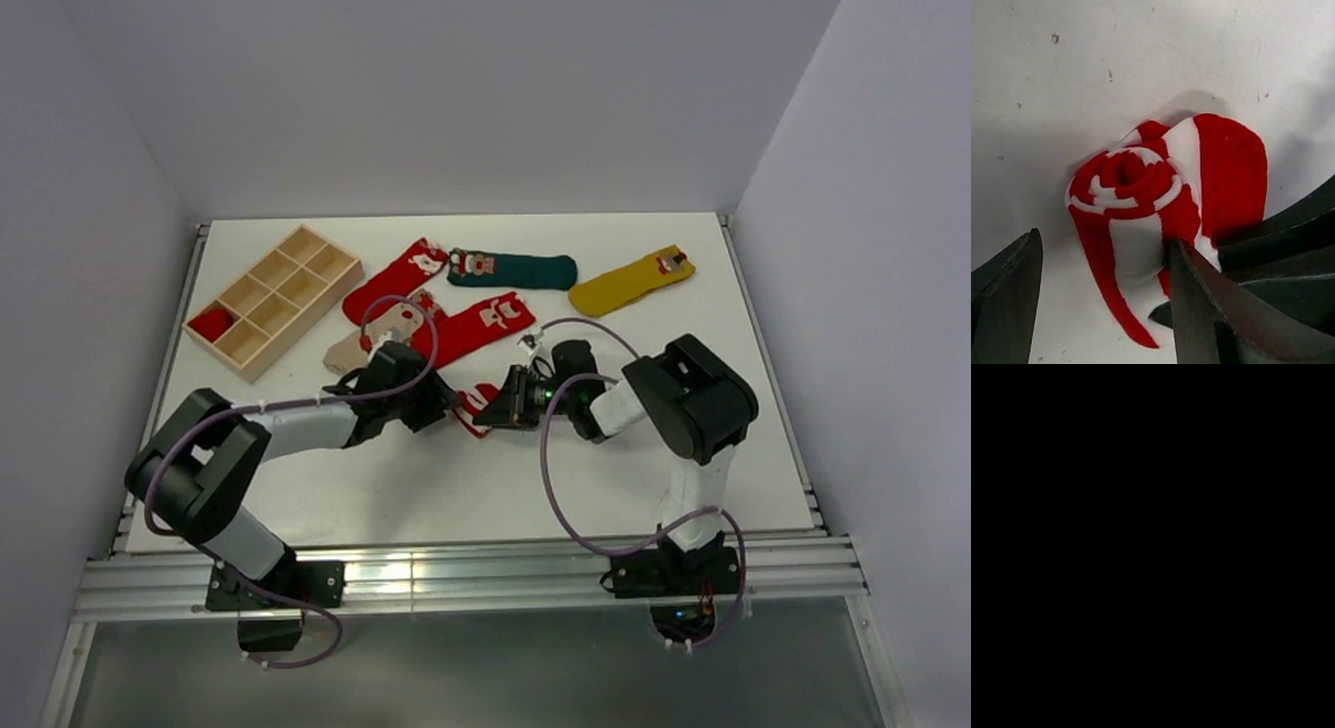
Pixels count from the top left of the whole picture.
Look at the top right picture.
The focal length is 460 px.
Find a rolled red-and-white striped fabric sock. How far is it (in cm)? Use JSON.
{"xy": [1149, 201], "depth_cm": 14.8}
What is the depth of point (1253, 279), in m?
0.179
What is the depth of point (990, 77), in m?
0.131
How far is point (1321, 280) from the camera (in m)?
0.174
